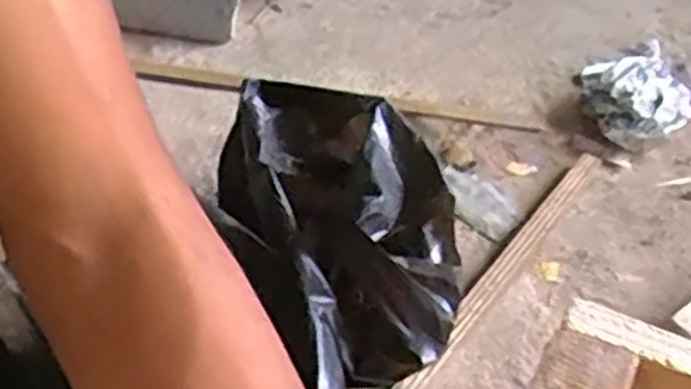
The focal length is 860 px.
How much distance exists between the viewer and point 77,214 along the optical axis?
0.299 metres

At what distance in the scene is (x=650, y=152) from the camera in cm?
83.5

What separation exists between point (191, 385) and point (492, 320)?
1.206ft

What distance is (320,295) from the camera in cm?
55.7

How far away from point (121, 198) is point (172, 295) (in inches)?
1.52

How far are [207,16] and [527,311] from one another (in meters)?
0.435

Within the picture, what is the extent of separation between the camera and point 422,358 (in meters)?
0.539

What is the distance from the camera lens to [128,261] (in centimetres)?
30.6

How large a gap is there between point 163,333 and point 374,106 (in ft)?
1.015

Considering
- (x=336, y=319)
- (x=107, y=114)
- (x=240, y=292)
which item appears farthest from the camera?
(x=336, y=319)

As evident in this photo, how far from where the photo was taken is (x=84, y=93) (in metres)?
0.282

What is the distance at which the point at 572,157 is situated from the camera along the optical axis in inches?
31.87

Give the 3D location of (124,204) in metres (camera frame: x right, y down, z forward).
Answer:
(-0.078, 0.003, 0.304)

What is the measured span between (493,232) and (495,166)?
0.098 metres

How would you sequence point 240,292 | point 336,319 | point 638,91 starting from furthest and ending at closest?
1. point 638,91
2. point 336,319
3. point 240,292

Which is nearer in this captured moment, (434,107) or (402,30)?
(434,107)

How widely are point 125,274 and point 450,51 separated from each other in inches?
25.45

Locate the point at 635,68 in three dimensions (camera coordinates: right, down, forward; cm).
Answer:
(29.0, -12.6, 84.9)

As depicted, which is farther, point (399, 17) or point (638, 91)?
point (399, 17)

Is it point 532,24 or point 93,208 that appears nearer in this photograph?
point 93,208

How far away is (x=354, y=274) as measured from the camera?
55.7cm

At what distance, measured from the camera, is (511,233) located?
709 millimetres

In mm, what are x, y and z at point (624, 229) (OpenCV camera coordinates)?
(239, 30, 731)
